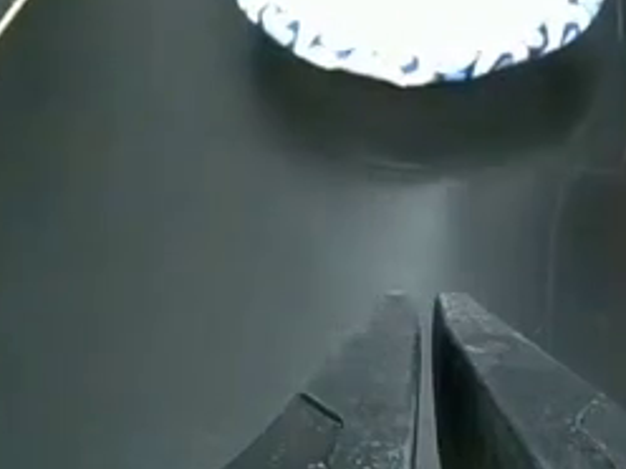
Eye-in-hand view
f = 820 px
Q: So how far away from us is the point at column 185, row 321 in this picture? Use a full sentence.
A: The point at column 185, row 321 sits 0.321 metres from the camera.
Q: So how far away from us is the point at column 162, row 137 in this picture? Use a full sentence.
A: The point at column 162, row 137 sits 0.380 metres from the camera.
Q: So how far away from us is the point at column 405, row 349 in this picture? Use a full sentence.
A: The point at column 405, row 349 sits 0.087 metres from the camera.
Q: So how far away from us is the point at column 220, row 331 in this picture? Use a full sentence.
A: The point at column 220, row 331 sits 0.317 metres from the camera.
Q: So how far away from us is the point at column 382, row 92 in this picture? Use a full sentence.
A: The point at column 382, row 92 sits 0.385 metres from the camera.
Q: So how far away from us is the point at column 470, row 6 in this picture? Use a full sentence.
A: The point at column 470, row 6 sits 0.400 metres from the camera.
